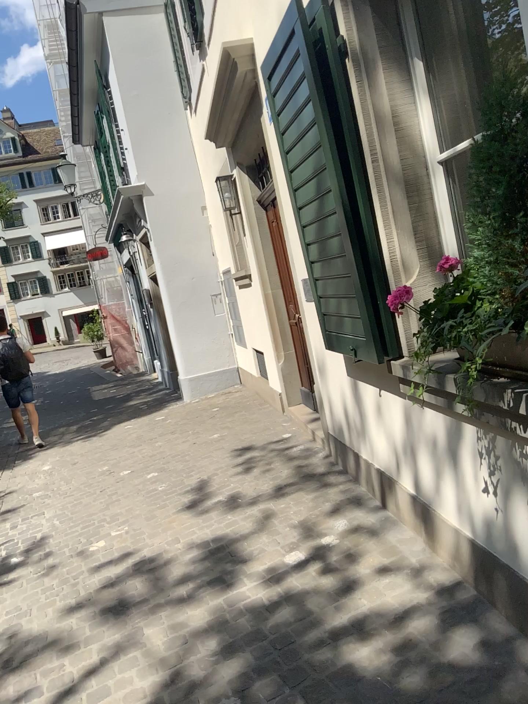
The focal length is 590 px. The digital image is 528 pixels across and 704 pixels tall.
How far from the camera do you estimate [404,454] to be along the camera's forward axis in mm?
2742

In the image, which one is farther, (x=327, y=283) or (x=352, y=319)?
(x=327, y=283)

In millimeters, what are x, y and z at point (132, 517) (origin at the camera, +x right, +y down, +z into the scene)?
(-887, 1113, 3916)

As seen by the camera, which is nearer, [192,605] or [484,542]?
[484,542]

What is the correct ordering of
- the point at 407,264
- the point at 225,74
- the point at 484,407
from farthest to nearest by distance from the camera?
1. the point at 225,74
2. the point at 407,264
3. the point at 484,407

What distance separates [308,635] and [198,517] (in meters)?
1.56

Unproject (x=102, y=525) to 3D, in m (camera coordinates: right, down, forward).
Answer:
(-1.08, 1.16, 3.88)

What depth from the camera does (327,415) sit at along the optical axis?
163 inches

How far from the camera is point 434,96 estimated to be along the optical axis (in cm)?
230

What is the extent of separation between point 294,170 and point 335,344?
2.87ft

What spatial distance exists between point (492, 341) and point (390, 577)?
4.01 ft

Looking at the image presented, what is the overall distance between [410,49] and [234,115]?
240cm

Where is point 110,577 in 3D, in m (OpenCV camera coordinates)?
(-0.82, 1.21, 3.11)

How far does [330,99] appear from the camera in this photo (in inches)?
92.3

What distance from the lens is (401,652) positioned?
201 cm

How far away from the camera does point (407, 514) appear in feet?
9.11

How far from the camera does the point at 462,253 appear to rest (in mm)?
2236

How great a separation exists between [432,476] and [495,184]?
1316 mm

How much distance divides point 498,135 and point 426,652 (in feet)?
5.40

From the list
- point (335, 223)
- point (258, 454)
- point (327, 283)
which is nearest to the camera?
point (335, 223)

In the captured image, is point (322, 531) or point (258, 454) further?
point (258, 454)

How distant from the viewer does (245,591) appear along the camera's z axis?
2646 mm

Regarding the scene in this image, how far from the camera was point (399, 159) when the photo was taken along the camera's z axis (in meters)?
2.31
